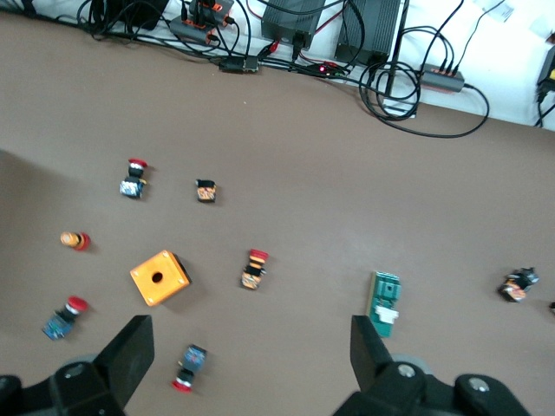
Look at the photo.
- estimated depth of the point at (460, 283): 68.3 centimeters
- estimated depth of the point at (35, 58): 79.0 centimeters
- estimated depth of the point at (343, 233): 70.4 centimeters
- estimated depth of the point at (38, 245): 69.3 centimeters
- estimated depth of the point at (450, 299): 67.5 centimeters
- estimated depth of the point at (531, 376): 64.4 centimeters
